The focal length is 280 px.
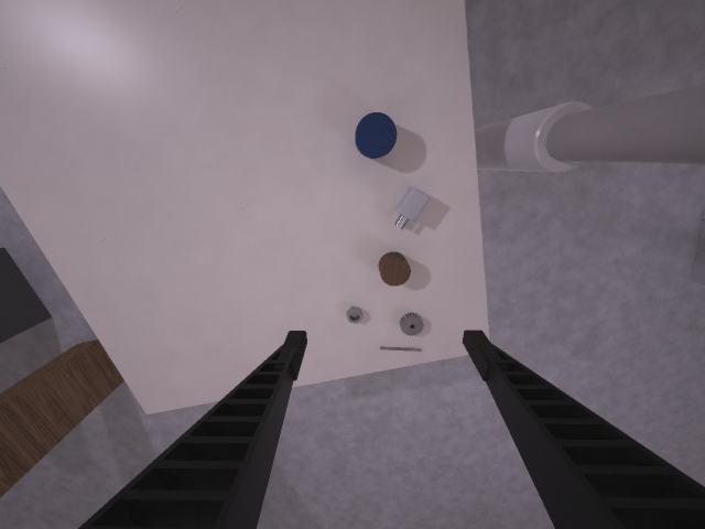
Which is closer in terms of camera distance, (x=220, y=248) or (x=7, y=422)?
(x=220, y=248)

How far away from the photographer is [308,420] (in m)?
1.41

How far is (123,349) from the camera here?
523mm

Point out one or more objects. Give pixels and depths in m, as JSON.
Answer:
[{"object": "nut", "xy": [353, 319], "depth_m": 0.491}, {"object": "gear", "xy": [411, 324], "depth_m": 0.487}, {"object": "cylinder", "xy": [394, 269], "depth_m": 0.430}, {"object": "plug", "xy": [411, 205], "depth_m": 0.397}]

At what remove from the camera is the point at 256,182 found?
42.0 centimetres

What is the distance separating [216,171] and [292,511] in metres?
2.06

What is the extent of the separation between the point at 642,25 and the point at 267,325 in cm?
140.8

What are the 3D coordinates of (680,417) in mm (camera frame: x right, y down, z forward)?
(1672, 778, 1408)

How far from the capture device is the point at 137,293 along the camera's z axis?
0.48 metres

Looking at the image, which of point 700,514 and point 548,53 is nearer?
point 700,514

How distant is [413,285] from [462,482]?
170.8cm

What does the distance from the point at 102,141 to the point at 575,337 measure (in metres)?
1.69

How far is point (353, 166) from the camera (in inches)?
16.23

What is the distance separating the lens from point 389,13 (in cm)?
35.0

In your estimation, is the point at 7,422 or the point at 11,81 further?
the point at 7,422

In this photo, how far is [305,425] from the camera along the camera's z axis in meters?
1.43

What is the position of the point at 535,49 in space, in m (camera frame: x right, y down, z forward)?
(0.585, -0.687, 0.881)

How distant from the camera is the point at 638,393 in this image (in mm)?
1357
